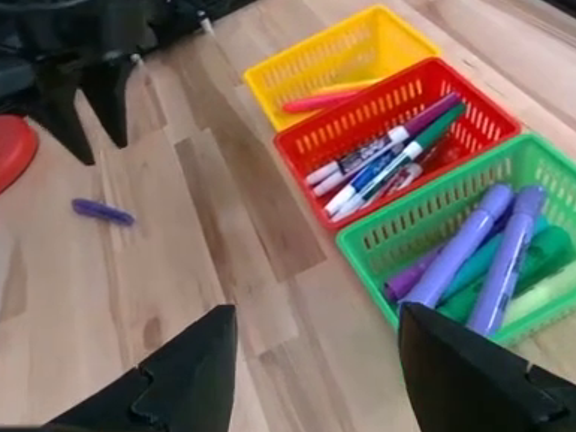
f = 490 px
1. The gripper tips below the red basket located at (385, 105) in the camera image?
yes
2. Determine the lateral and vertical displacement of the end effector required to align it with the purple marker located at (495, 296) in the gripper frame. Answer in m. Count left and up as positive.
[-0.120, -0.078]
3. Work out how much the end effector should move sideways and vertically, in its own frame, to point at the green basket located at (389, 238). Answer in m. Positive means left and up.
[-0.068, -0.062]
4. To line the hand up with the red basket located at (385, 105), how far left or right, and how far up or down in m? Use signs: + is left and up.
[-0.081, +0.018]
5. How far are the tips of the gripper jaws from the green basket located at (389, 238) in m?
0.237
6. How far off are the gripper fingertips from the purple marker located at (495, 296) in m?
0.215
